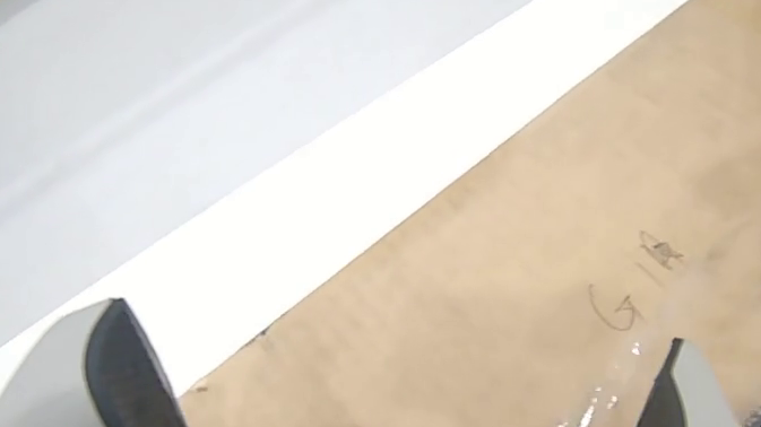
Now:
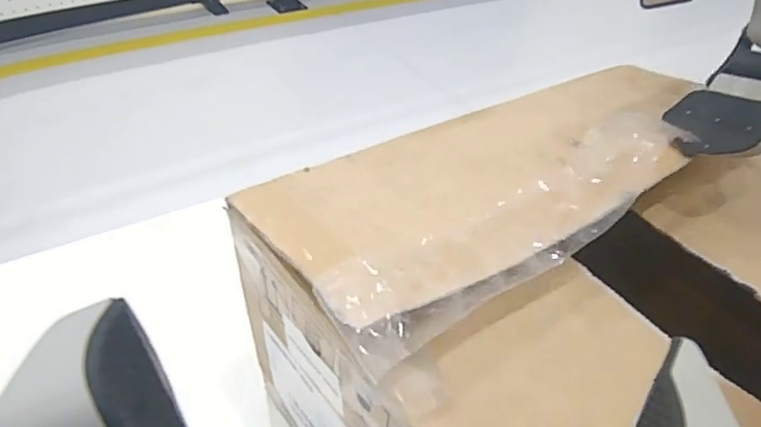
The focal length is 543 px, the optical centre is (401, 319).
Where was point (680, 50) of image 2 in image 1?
out of view
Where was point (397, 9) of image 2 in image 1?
out of view
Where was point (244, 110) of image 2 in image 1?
out of view
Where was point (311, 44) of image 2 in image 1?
out of view
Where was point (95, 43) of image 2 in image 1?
out of view
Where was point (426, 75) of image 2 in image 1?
out of view
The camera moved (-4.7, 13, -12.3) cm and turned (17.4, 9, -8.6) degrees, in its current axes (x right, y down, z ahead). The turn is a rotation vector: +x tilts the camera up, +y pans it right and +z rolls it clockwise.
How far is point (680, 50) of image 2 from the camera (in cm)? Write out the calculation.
Match in image 1: out of view, so can't triangulate
Estimated depth ≈ 245.8 cm
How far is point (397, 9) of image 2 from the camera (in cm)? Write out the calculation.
Match in image 1: out of view, so can't triangulate
Estimated depth ≈ 247.1 cm
